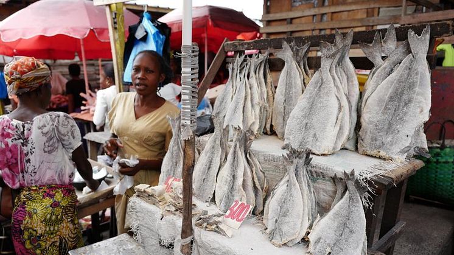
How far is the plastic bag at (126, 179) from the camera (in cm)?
243.0
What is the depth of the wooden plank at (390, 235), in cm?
190.0
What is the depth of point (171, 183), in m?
2.031
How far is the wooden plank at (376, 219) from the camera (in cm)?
161.6
